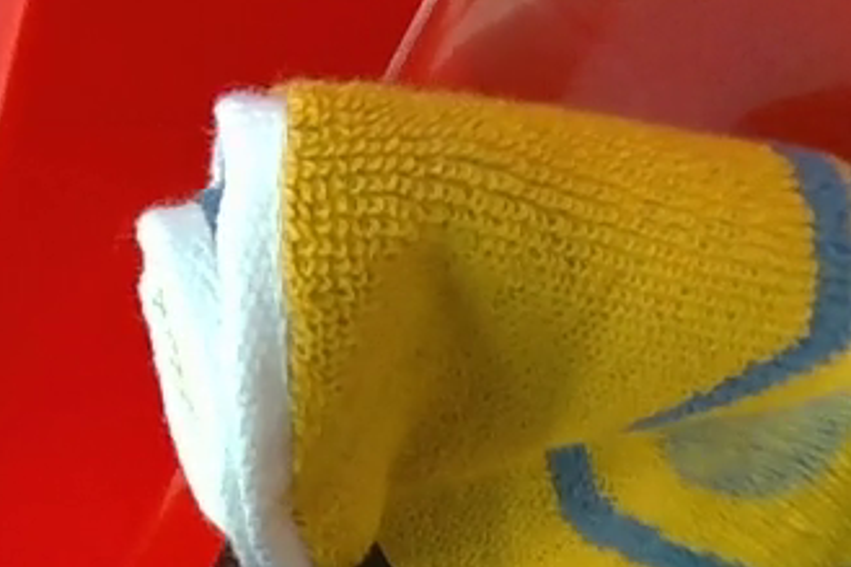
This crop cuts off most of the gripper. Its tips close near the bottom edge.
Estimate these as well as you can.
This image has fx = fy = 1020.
Before grasping the cloth at x=681, y=410, should you move the gripper right? -> Yes.
